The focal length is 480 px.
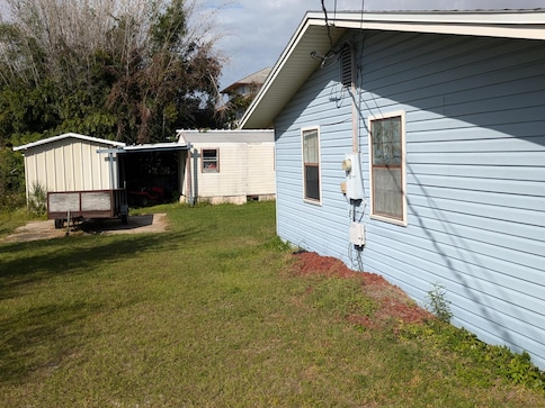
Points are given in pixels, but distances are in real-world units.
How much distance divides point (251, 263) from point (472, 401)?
531 centimetres

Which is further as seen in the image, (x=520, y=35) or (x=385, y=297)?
(x=385, y=297)

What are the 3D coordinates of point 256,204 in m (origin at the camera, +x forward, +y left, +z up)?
(18.98, 0.64, 0.01)

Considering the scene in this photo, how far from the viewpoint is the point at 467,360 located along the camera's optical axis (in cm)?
421

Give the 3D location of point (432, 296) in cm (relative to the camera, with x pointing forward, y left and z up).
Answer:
(518, -172, -98)

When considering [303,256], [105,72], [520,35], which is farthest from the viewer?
[105,72]

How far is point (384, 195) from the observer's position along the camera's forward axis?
6237mm

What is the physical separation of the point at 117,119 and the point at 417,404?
66.6 ft

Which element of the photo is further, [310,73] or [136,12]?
[136,12]

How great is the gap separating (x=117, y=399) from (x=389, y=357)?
2312 millimetres

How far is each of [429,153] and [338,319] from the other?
2.08 m

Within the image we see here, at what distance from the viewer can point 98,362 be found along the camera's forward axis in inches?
180

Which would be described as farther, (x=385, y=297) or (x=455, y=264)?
(x=385, y=297)

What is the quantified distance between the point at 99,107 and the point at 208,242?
13.5 m

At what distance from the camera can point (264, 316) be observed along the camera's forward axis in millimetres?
5681

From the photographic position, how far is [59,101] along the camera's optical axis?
20998 millimetres

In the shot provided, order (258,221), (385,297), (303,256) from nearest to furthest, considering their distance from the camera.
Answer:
(385,297), (303,256), (258,221)

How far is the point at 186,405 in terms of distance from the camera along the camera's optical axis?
12.3 ft

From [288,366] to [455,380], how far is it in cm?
139

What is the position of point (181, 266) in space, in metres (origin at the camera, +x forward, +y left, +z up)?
(8.55, 1.59, -1.10)

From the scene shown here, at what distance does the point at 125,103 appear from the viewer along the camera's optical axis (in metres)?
22.0

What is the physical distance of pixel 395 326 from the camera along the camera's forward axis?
16.5 ft

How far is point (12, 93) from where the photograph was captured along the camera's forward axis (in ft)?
66.1
